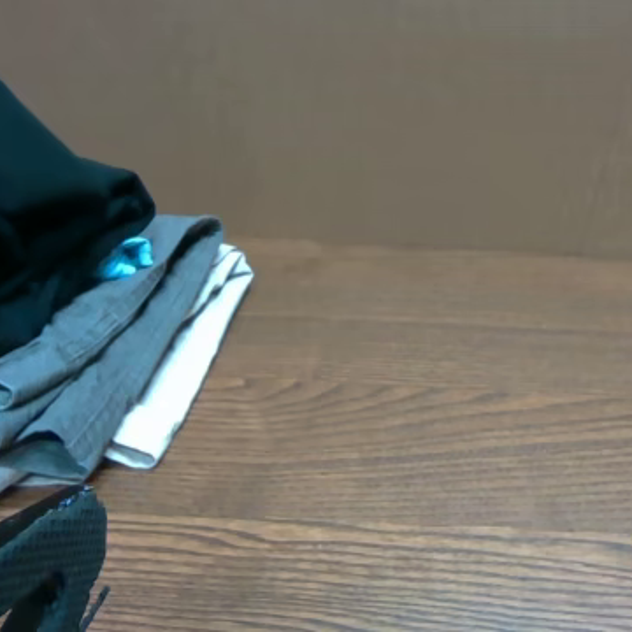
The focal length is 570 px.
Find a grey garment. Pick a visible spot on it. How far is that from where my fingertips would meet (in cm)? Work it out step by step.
Where the fingertips would meet: pixel (373, 518), depth ≈ 9.5 cm
Grey garment: pixel (67, 385), depth ≈ 31.1 cm
Ahead = object depth - fingertip depth = 31.1 - 9.5 = 21.6 cm
Right of the fingertips ≈ -17.0 cm
Down from the fingertips ≈ 0.4 cm
Total distance = sqrt(ahead^2 + right^2 + down^2) = sqrt(21.6^2 + (-17.0)^2 + 0.4^2) = 27.5 cm
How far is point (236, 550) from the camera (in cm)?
28.2
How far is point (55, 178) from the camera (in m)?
0.32
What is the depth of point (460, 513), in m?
0.31
